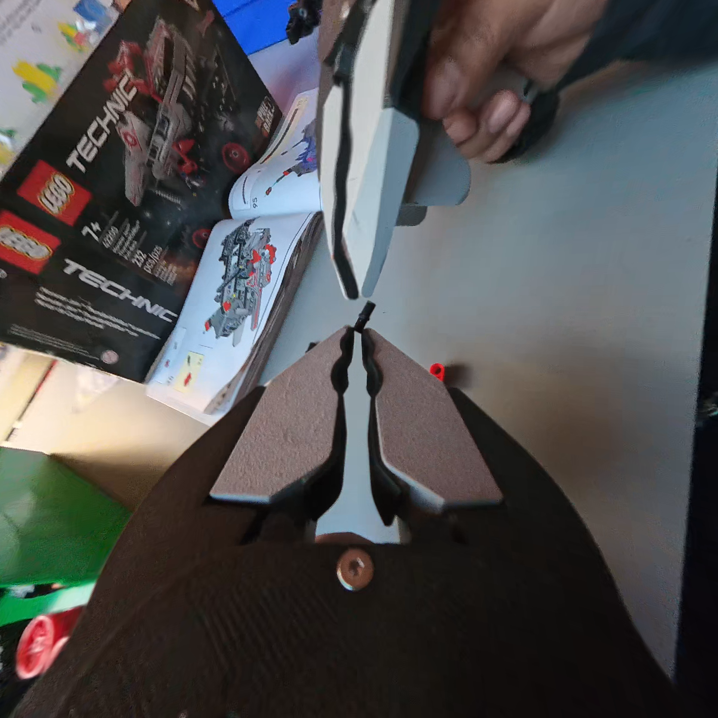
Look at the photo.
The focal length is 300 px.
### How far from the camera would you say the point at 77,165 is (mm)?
roughly 217 mm

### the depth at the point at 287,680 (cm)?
roughly 3.9 cm

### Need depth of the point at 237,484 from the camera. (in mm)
roughly 67 mm

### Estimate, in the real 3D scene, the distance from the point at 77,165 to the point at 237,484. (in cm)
roughly 28.6 cm

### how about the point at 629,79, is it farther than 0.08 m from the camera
yes

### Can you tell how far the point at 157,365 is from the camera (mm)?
roughly 292 mm

